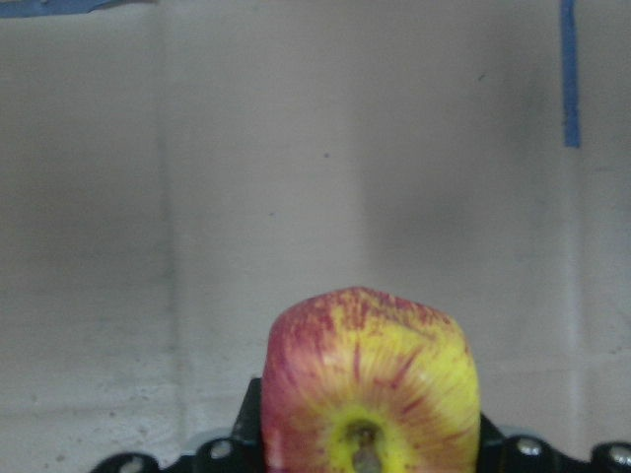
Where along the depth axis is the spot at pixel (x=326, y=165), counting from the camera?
271 mm
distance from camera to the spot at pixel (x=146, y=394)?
273 mm
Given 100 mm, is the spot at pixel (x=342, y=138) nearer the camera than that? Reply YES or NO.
NO
